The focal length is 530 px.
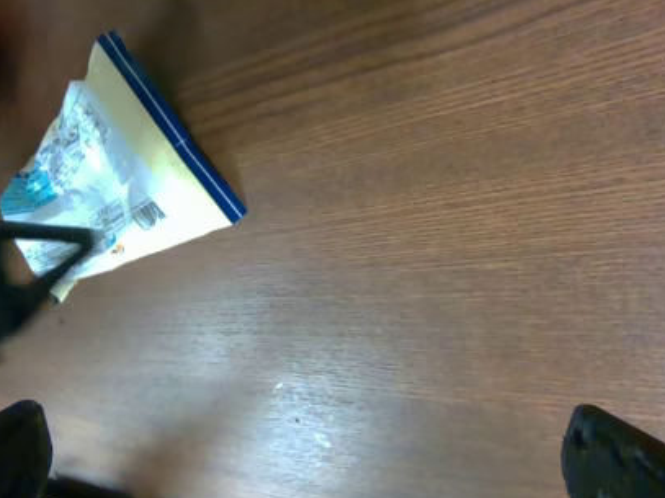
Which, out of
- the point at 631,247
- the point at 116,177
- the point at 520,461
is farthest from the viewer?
the point at 116,177

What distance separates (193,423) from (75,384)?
0.550ft

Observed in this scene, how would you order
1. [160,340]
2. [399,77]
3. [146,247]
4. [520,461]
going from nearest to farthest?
[399,77] < [520,461] < [146,247] < [160,340]

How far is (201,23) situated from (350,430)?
0.881 ft

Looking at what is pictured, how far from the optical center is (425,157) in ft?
0.864

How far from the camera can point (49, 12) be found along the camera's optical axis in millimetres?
383

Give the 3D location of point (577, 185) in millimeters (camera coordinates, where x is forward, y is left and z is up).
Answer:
(232, -105, 27)

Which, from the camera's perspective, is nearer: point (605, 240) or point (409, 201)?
point (605, 240)

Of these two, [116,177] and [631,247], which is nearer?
[631,247]

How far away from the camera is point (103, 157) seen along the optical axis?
351mm

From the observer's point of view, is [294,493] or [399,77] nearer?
[399,77]

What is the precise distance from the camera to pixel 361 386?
32.6cm

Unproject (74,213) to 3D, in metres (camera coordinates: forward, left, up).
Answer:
(0.372, 0.187, 0.026)

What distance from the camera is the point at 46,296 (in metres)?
0.300

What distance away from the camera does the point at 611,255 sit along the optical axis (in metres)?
0.233

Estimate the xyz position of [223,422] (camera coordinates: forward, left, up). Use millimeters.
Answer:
(408, 85, -134)

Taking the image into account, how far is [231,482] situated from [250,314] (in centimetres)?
15.9

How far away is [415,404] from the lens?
309mm

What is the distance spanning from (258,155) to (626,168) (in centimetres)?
19.2

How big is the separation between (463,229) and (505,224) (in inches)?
0.81

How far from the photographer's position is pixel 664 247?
0.729ft

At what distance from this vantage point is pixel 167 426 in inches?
17.78
